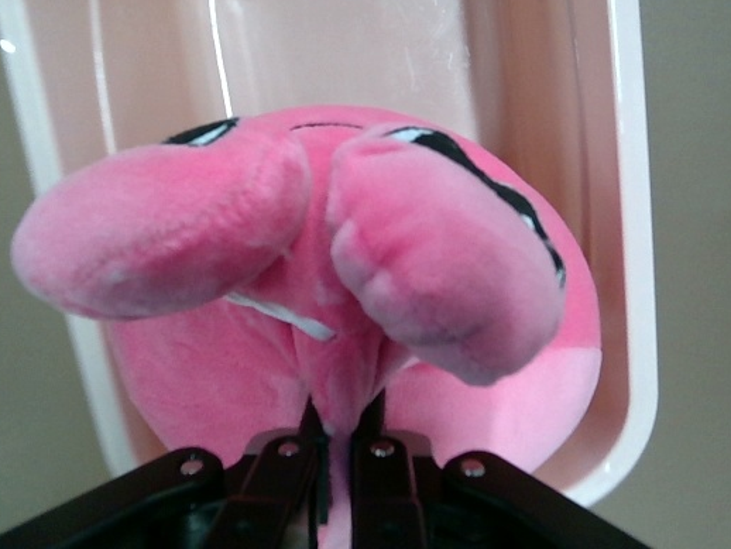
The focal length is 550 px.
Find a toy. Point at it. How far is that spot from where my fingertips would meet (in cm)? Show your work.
Where the fingertips would meet: pixel (352, 411), depth ≈ 16.4 cm
Toy: pixel (330, 256), depth ≈ 14.0 cm
Forward = object depth - fingertip depth = 14.0 - 16.4 = -2.4 cm
Right of the fingertips ≈ -0.4 cm
Down from the fingertips ≈ -4.9 cm
Straight-line distance = √(forward² + right² + down²) = √((-2.4)² + (-0.4)² + (-4.9)²) = 5.5 cm
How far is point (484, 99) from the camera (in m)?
0.337
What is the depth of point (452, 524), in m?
0.108
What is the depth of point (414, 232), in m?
0.127
